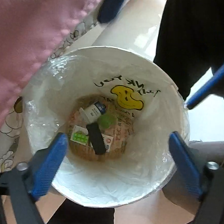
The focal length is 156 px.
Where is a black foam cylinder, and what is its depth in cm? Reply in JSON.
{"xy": [96, 136], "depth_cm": 42.3}
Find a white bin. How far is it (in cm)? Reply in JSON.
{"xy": [124, 53], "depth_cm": 24.5}
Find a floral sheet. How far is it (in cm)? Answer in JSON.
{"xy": [7, 128], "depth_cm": 15.2}
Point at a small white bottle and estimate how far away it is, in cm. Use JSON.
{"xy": [94, 109], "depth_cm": 44.1}
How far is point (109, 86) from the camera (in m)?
0.362
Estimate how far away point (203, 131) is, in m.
0.593
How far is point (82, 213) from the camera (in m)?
0.218
